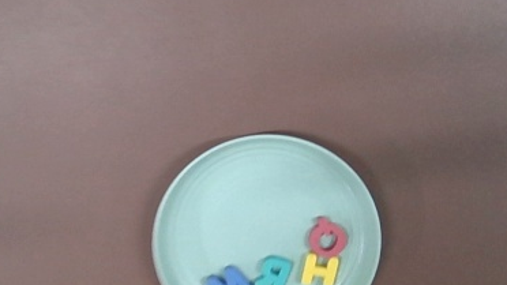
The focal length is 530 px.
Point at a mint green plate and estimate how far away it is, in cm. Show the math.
Position in the image: (244, 205)
Opposite edges: (153, 242), (379, 242)
Span in the image = 379 - 153 = 226 px
Actual span: about 20.1 cm
Distance from the camera = focal length * actual span / span in the image = 530 * 20.1 / 226 = 47.1 cm
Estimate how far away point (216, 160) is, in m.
0.464
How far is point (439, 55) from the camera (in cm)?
44.8
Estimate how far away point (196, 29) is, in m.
0.450
